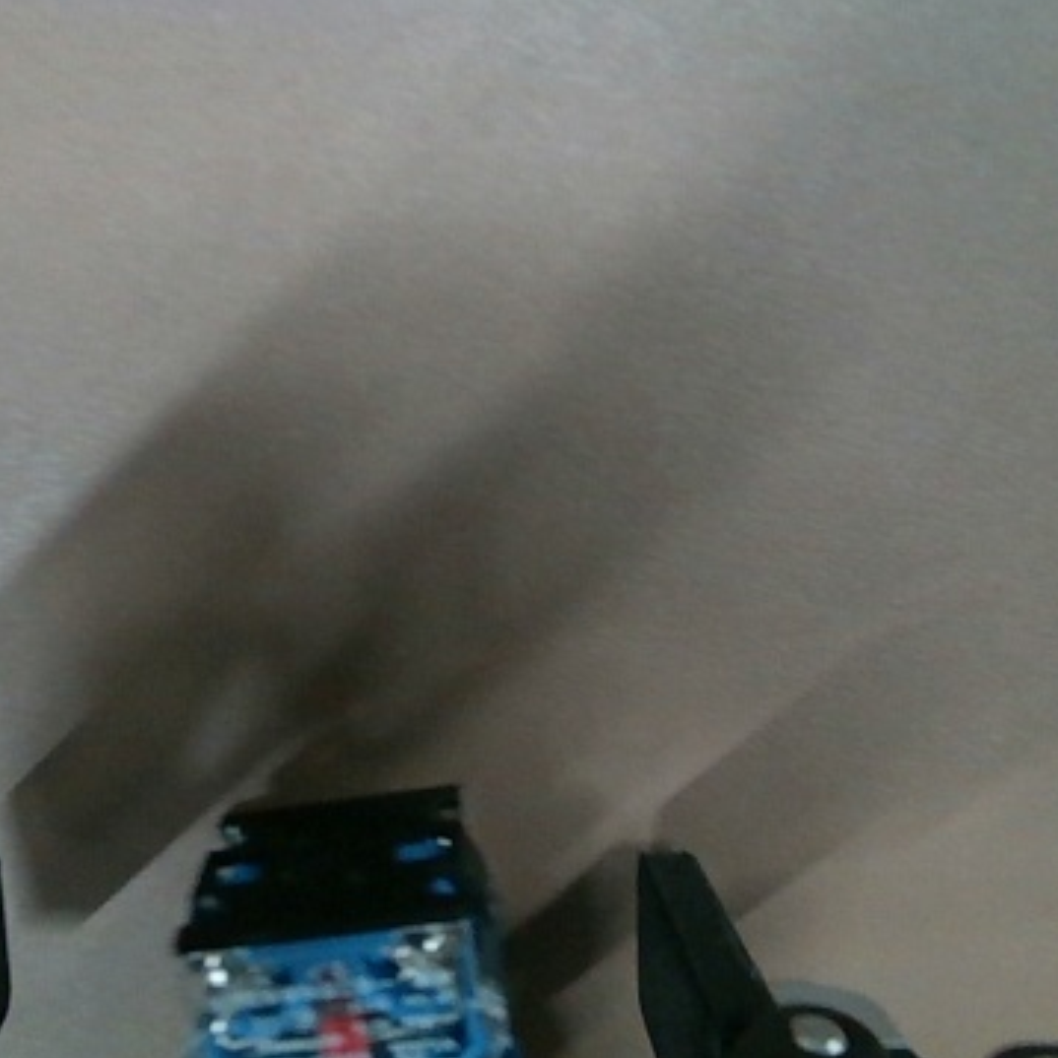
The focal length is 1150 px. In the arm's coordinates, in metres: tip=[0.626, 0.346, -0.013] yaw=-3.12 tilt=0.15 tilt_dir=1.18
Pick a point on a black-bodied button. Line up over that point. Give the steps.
Black-bodied button: at (335, 997)
Spot straight below the gripper: (321, 882)
Error right in the image: about 0.006 m
Error up in the image: about 0.012 m (as if seen from straight overhead; perspective puts the point's pixel below the landing spot)
Image right, in the arm's axes = (cos(yaw), sin(yaw)) = (cos(-3.12), sin(-3.12)) = (-1.000, -0.022)
Image up, in the arm's axes = (-sin(yaw), cos(yaw)) = (0.022, -1.000)
Move = error right * image right + error up * image up = 0.006 * (-1.000, -0.022) + 0.012 * (0.022, -1.000) = (-0.006, -0.012) m
Goal = tip + move = (0.626, 0.346) + (-0.006, -0.012) = (0.620, 0.334) m
Distance to move = sqrt((-0.006)^2 + (-0.012)^2) = 0.013 m
Lined up before the move (within 0.02 m)? 0.013 < 0.02, so yes
